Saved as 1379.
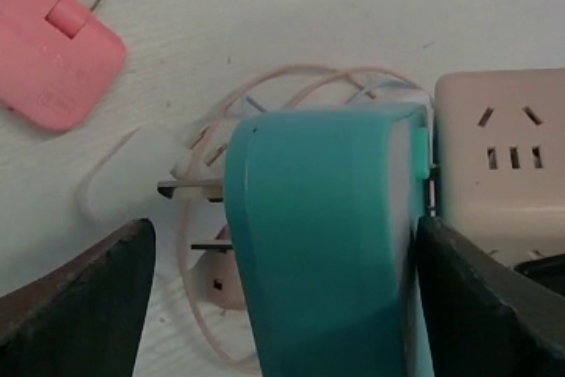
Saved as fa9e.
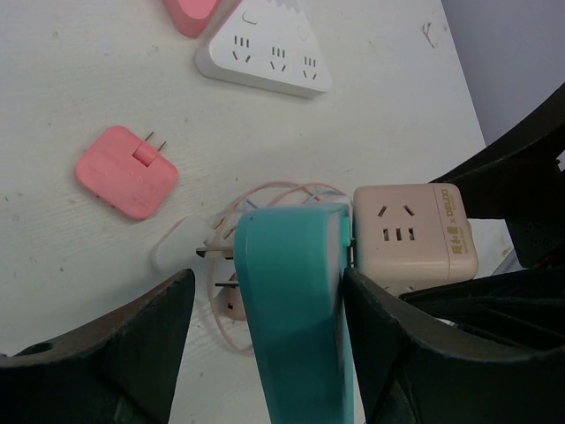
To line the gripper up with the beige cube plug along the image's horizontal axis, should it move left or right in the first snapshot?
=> Right.
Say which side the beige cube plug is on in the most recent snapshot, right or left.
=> Right.
